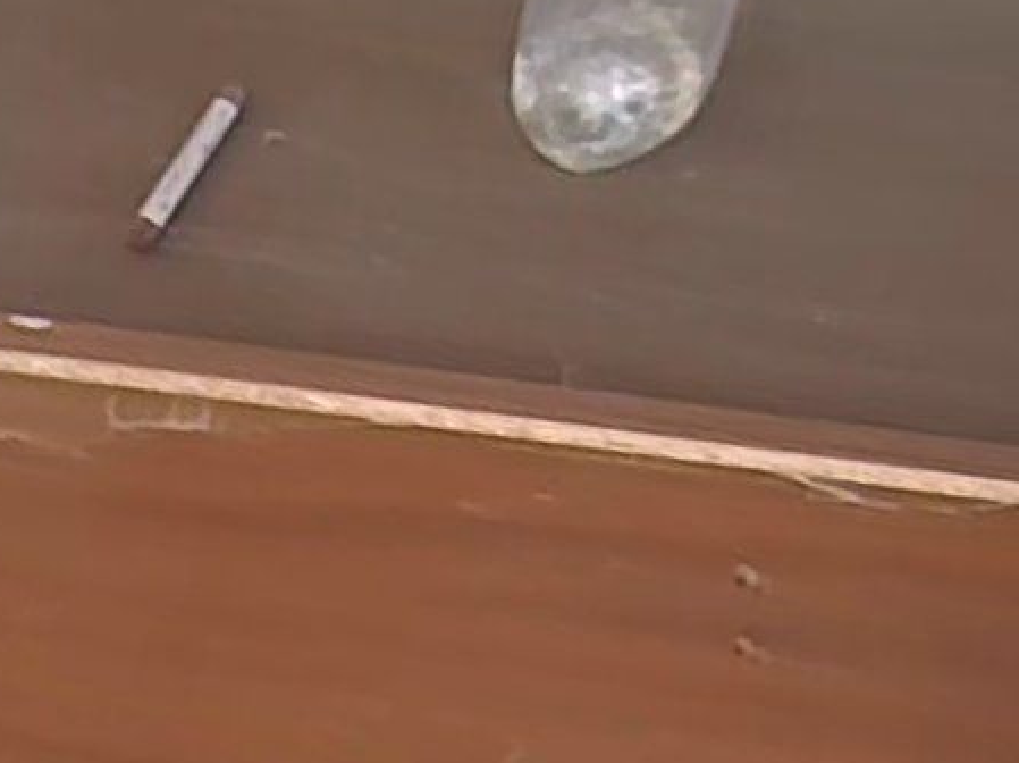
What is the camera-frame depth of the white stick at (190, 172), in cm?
82.7
